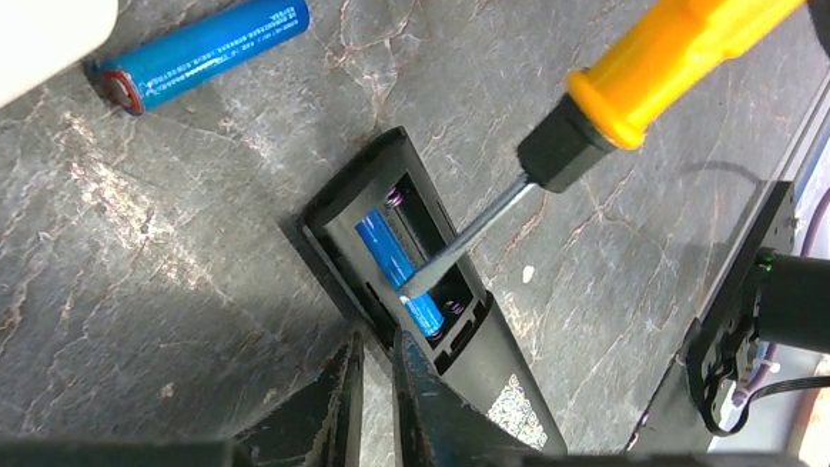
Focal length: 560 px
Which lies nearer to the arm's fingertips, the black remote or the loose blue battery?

The black remote.

